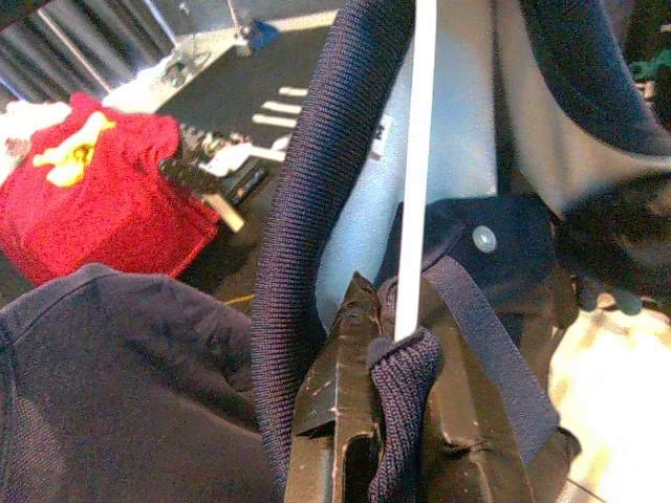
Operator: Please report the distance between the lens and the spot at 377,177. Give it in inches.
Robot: Approx. 4.1 inches.
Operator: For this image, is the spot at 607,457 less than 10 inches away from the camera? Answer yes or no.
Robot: No.
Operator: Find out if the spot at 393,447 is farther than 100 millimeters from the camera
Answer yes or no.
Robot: No.
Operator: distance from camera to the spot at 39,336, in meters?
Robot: Approx. 0.238 meters.
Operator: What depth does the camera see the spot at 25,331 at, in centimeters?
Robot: Approx. 23.4 centimeters.
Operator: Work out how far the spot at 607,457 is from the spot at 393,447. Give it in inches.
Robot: Approx. 35.2 inches.
